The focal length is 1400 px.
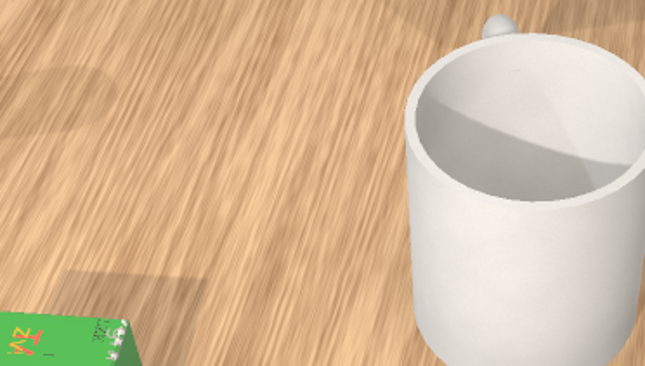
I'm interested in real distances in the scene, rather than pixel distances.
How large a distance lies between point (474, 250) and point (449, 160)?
0.058 meters

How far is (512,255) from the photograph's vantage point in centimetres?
37.4

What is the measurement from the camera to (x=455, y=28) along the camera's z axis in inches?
21.16

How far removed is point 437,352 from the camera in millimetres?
427

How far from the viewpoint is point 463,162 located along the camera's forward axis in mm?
436

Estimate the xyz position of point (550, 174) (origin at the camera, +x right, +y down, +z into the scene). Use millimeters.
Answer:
(73, -3, 444)

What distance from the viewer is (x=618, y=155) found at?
41.7 centimetres

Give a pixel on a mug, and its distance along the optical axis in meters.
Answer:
[529, 259], 0.374 meters

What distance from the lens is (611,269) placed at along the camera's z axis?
0.386m

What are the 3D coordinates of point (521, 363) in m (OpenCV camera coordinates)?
(0.058, 0.053, 0.407)

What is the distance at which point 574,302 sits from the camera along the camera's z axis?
389 millimetres

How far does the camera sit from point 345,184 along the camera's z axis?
1.586ft
